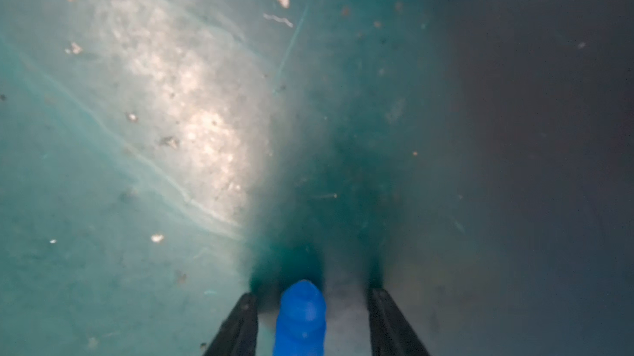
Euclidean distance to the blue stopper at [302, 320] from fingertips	10 millimeters.
